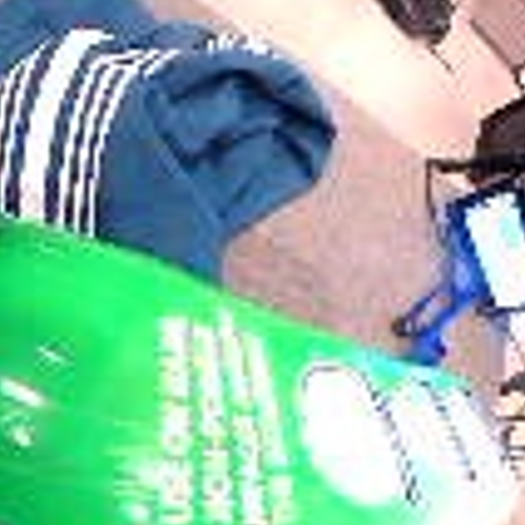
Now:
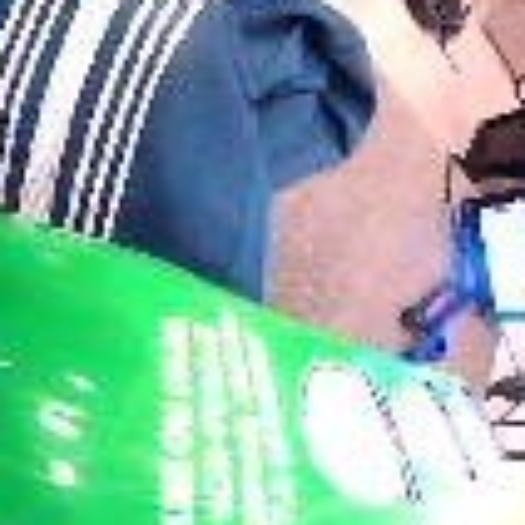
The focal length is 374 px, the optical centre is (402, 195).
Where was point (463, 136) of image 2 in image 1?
[468, 133]
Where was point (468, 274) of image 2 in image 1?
[462, 275]
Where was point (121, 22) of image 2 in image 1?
[65, 112]
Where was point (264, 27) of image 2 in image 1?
[196, 90]
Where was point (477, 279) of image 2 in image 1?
[473, 278]
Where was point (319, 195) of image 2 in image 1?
[293, 224]
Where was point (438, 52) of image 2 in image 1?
[429, 56]
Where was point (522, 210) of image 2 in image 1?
[503, 204]
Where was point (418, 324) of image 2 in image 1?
[411, 332]
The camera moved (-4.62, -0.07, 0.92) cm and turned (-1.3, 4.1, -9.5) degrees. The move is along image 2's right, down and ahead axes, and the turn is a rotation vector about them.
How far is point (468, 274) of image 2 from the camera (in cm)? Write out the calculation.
Match in image 1: (462, 275)
Lens distortion: small
Corrected for the turn = (462, 275) rotated by (1.3, -4.1, 9.5) degrees = (422, 272)
Disparity in x = 422 − 468 = -46 px
Pixels from centre = 422 − 402 = 20 px
Depth = (focal length × move right − pixels from centre × move ahead) / disparity = (374 × (-4.62) − 20 × 0.92) / (-46) = (-1727.88 − 18.4) / (-46) = -1746.28 / (-46) = 38.0 cm
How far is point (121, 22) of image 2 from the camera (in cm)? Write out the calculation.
Match in image 1: (65, 112)
Lens distortion: too large to triangulate
Estimated depth ≈ 9.8 cm
